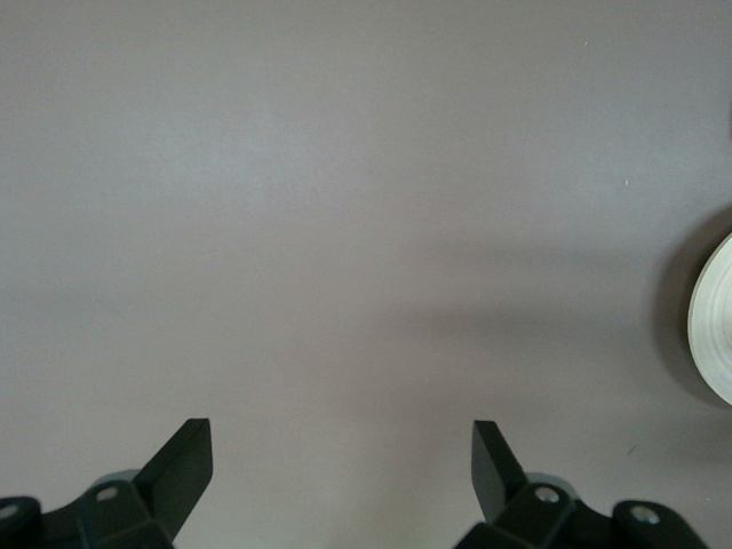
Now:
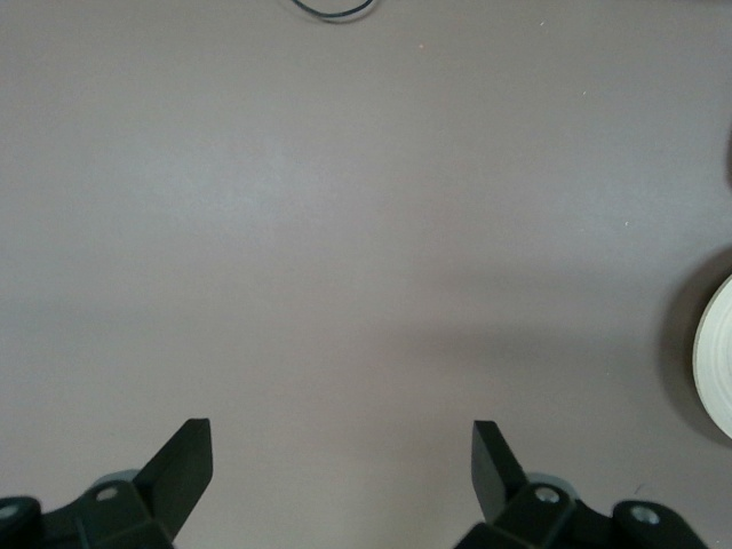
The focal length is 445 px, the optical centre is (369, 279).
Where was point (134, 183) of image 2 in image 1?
[116, 145]
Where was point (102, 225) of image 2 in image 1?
[85, 190]
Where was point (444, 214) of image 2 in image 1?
[438, 174]
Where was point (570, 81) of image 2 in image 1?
[570, 31]
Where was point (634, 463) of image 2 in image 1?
[627, 425]
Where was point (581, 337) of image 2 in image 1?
[577, 300]
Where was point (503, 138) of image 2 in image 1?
[499, 94]
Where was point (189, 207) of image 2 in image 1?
[174, 170]
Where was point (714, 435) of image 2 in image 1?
[708, 396]
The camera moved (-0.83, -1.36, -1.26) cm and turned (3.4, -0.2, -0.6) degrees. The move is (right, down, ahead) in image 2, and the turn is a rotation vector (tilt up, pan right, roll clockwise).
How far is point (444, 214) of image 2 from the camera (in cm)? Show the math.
Match in image 1: (438, 174)
Lens distortion: small
With the camera's turn undone = (438, 174) rotated by (-3.4, 0.2, 0.6) degrees = (440, 202)
Disparity in y = 202 - 214 = -12 px
Pixels from centre = 202 - 279 = -77 px
Depth = (focal length · move down - pixels from centre · move ahead) / disparity = (445 · (-1.36) - (-77) · (-1.26)) / (-12) = (-605.2 - 97.02) / (-12) = -702.22 / (-12) = 58.5 cm
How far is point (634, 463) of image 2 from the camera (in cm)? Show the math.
Match in image 1: (627, 425)
Lens distortion: small
With the camera's turn undone = (627, 425) rotated by (-3.4, 0.2, 0.6) degrees = (633, 458)
Disparity in y = 458 - 463 = -5 px, too small to triangulate
Estimated depth ≈ 62.5 cm
